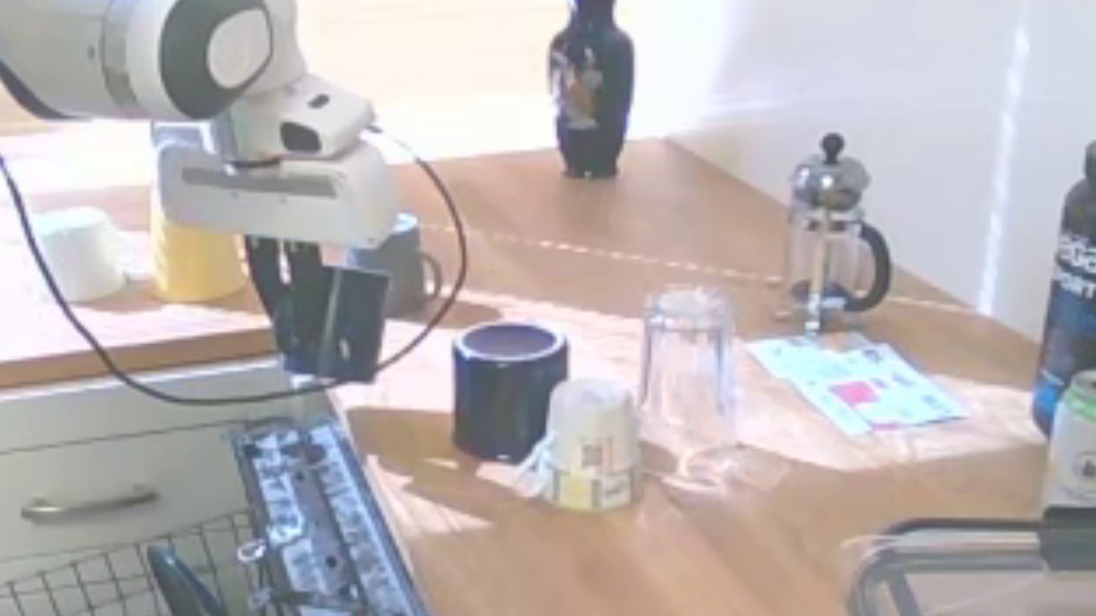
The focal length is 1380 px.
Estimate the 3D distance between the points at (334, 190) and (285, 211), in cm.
5.0
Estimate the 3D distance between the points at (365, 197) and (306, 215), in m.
0.059
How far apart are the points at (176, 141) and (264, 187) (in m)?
0.082
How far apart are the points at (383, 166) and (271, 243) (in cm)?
12.2
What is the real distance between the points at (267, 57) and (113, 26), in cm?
10.8
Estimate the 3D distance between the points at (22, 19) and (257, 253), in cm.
26.6
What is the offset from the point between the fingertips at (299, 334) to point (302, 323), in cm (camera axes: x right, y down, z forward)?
0.4, -0.8, -2.4
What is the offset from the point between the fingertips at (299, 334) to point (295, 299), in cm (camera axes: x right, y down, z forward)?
-0.1, -2.7, -3.4
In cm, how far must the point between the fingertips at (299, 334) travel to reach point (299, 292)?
5.1
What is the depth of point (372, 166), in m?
1.000
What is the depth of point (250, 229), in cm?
106.8
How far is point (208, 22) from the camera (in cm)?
87.8
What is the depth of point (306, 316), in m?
1.098
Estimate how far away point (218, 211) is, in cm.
107.5
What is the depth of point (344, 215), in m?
1.011
